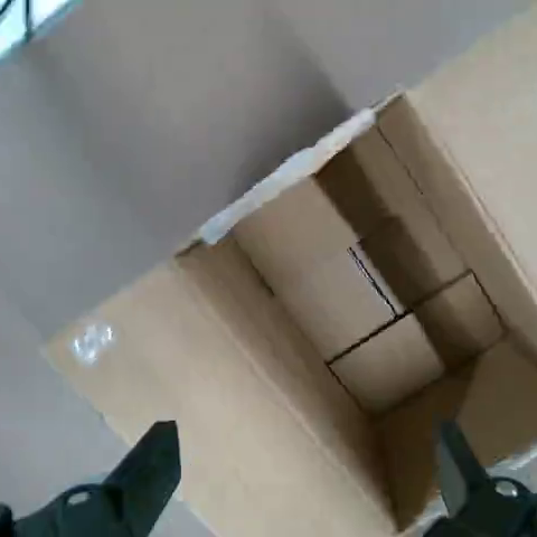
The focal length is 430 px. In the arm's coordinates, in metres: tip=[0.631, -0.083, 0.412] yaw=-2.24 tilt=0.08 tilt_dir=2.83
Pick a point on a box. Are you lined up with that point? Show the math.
Box: at (520, 148)
Spot straight below the gripper: (320, 253)
Gap right in the picture: about 0.151 m
Gap up in the picture: about 0.111 m
Picture right, in the arm's axes = (cos(yaw), sin(yaw)) = (cos(-2.24), sin(-2.24)) = (-0.620, -0.784)
Picture up, in the arm's axes = (-sin(yaw), cos(yaw)) = (0.784, -0.620)
Move = gap right * picture right + gap up * picture up = 0.151 * (-0.620, -0.784) + 0.111 * (0.784, -0.620) = (-0.007, -0.187) m
Goal = tip + move = (0.631, -0.083) + (-0.007, -0.187) = (0.624, -0.270) m
Distance to move = sqrt((-0.007)^2 + (-0.187)^2) = 0.187 m
Lined up (within 0.02 m)? 0.187 >= 0.02, so no
